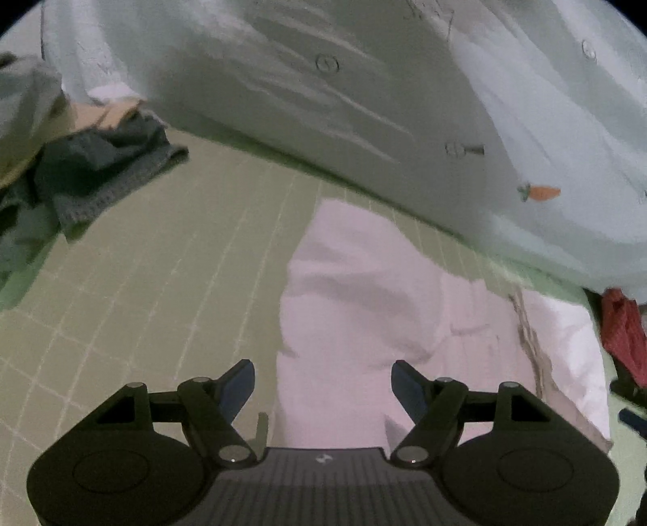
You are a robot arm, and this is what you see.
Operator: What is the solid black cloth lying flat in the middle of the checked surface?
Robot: The cloth in the middle is pale pink, not black.
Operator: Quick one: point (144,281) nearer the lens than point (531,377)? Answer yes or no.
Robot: yes
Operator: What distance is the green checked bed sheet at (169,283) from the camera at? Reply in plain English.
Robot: The range from the camera to the green checked bed sheet at (169,283) is 8.5 inches.
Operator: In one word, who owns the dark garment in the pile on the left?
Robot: Unknown
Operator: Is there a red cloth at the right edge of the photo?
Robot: Yes, a red cloth is partly visible at the right edge.
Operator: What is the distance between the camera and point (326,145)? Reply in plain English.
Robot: From where the picture was taken, point (326,145) is about 13.6 inches away.
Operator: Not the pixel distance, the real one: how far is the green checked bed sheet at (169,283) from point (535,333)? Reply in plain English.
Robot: The direct distance between the green checked bed sheet at (169,283) and point (535,333) works out to 16.7 inches.
